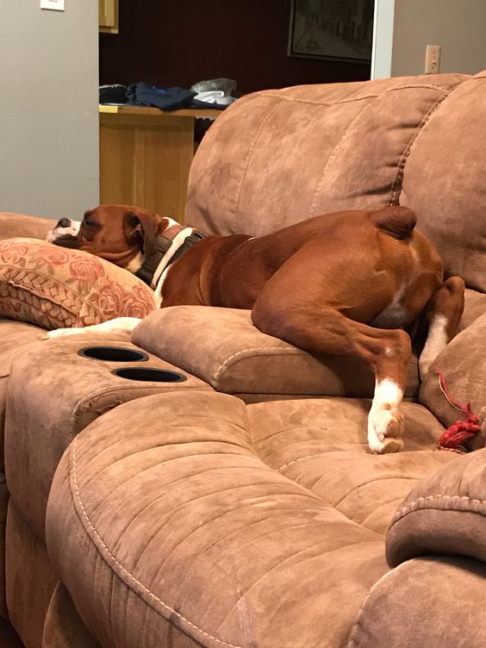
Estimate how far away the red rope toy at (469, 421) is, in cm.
190.6
